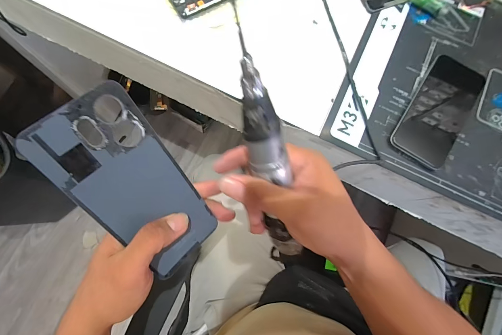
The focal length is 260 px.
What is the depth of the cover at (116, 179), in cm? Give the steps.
Endpoints: (60, 107), (199, 245)
Actual size ≈ 15.6 cm
Size in the image = sqrt((199 - 60)^2 + (245 - 107)^2) = 196 px
Depth = focal length * actual size / size in the image = 260 * 15.6 / 196 = 20.7 cm
